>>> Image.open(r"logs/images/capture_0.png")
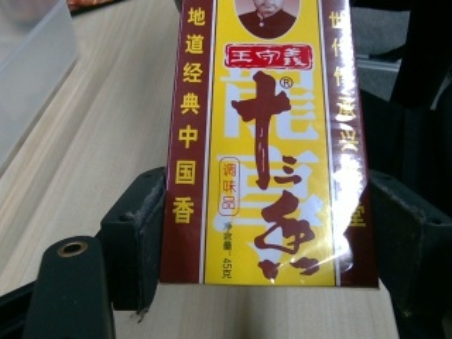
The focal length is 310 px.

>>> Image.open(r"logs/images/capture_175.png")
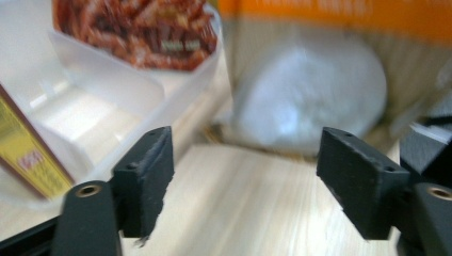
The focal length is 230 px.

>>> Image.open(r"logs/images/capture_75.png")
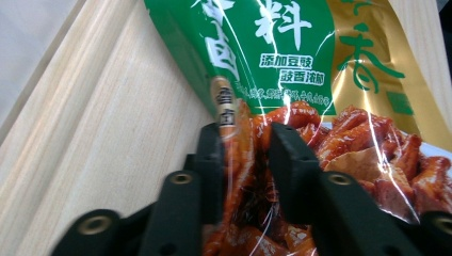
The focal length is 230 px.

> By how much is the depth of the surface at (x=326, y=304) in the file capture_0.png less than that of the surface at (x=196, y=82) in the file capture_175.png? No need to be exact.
77 mm
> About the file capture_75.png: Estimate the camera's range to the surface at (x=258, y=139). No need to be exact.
93 mm
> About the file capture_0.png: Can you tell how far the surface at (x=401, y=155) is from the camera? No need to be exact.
297 mm
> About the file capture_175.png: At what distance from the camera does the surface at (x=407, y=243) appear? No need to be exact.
65 mm
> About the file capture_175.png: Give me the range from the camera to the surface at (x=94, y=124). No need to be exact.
222 mm
